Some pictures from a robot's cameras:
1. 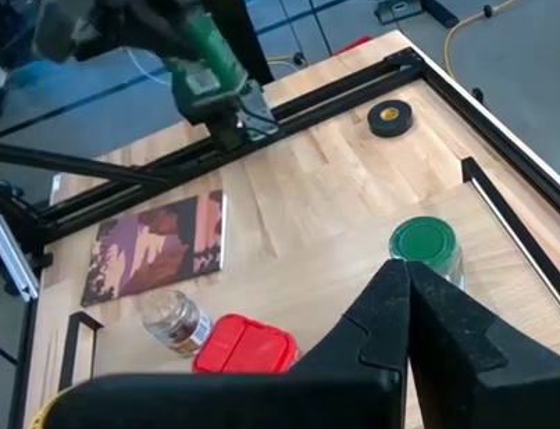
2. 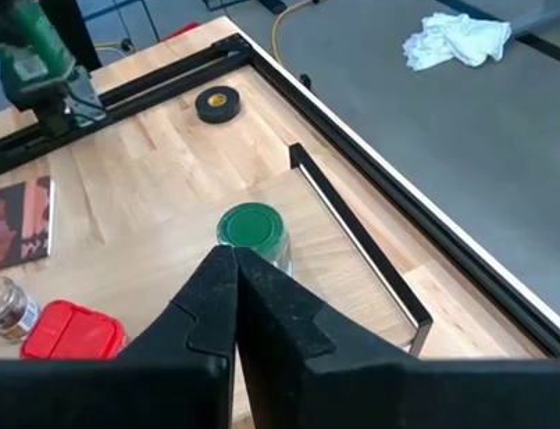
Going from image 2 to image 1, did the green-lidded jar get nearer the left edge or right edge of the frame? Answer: right edge
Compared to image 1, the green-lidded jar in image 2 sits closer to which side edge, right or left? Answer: left
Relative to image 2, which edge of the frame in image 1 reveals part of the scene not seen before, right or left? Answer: left
